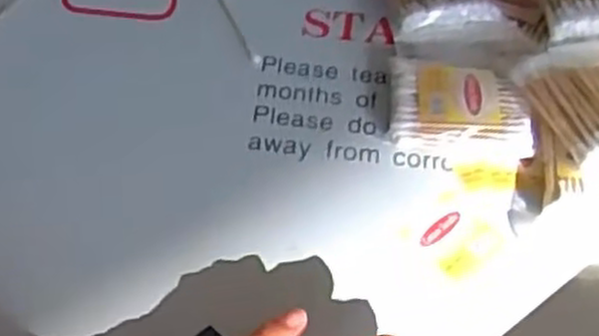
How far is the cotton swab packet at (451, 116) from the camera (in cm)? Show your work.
Opposite edges: (389, 103), (531, 121)
True size ≈ 7.9 cm
Size in pixels = √((531 − 389)² + (121 − 103)²) = 143 px
Focal length ≈ 800 px
Distance = focal length × true size / size in pixels = 800 × 7.9 / 143 = 44.2 cm
